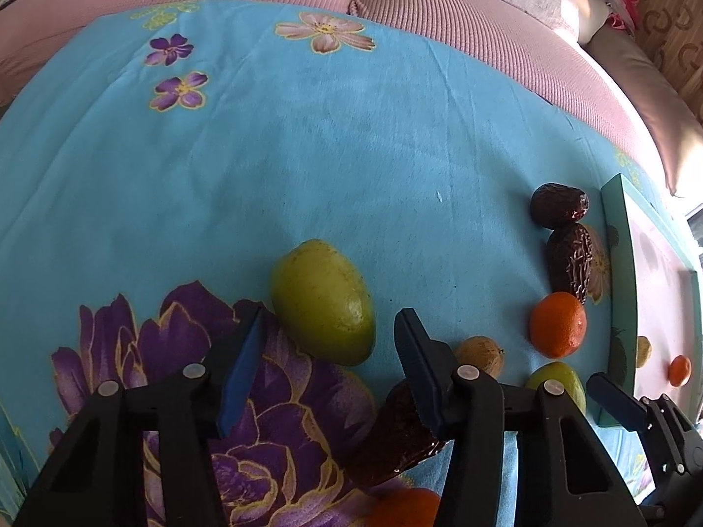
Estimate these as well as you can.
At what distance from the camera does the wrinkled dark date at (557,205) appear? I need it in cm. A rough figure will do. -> The depth is 16 cm.
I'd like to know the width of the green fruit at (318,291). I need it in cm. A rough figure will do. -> Around 4 cm across.
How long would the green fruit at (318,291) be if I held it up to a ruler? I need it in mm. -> Best guess, 51 mm.
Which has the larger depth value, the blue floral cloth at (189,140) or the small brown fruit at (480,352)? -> The blue floral cloth, I'd say.
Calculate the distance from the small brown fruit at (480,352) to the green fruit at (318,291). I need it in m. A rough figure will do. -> Roughly 0.08 m in a straight line.
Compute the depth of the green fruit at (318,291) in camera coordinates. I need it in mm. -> It's about 106 mm away.
